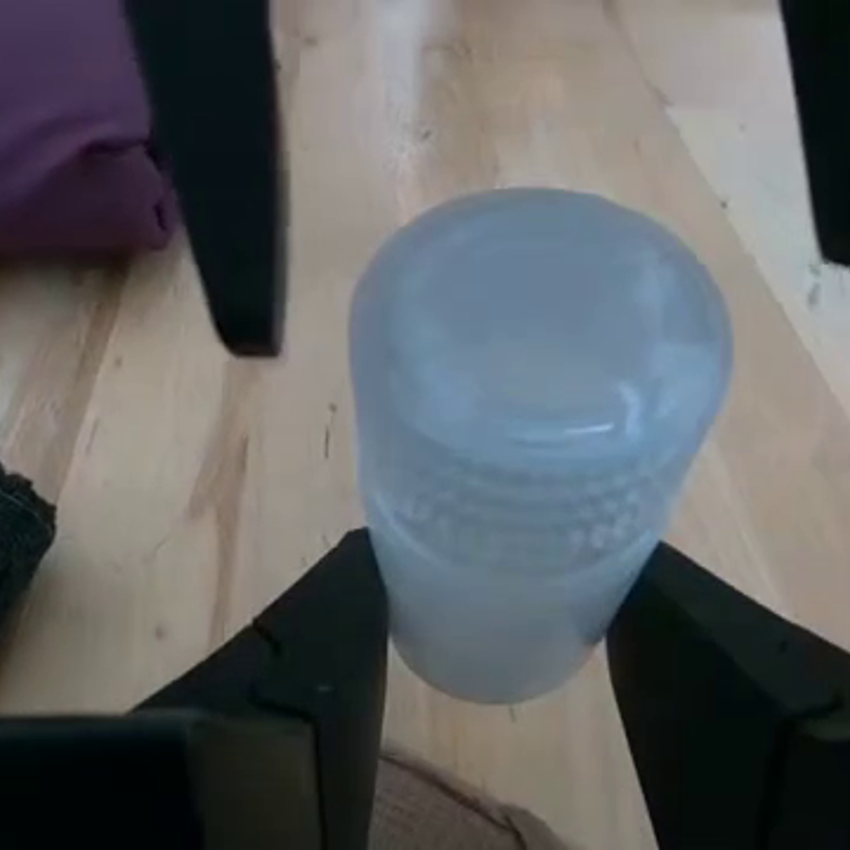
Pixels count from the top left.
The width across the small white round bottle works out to 3.1 cm.
